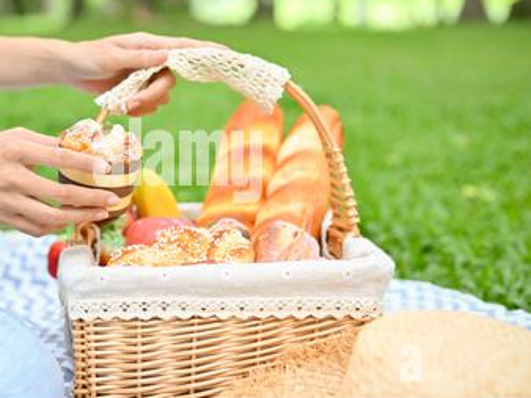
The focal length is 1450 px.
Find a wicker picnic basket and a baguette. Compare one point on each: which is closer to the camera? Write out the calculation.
Wicker picnic basket: at (219, 307), depth ≈ 149.5 cm
Baguette: at (300, 178), depth ≈ 177.4 cm
Depths: 149.5 < 177.4
Closer to the camera: wicker picnic basket
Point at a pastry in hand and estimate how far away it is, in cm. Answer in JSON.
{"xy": [110, 153], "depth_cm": 152.5}
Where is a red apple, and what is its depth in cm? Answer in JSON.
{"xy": [151, 228], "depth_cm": 167.0}
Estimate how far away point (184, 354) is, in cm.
150.8
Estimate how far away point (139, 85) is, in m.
1.636
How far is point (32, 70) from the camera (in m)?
1.764
